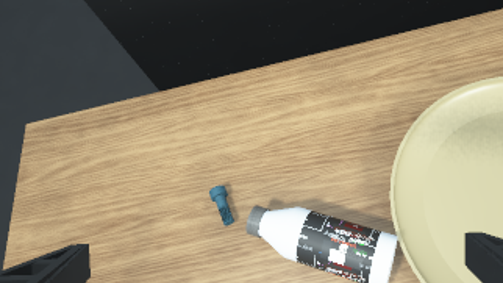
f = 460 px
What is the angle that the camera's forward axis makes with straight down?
roughly 29 deg

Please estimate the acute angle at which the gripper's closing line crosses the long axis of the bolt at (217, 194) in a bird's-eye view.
roughly 68 deg

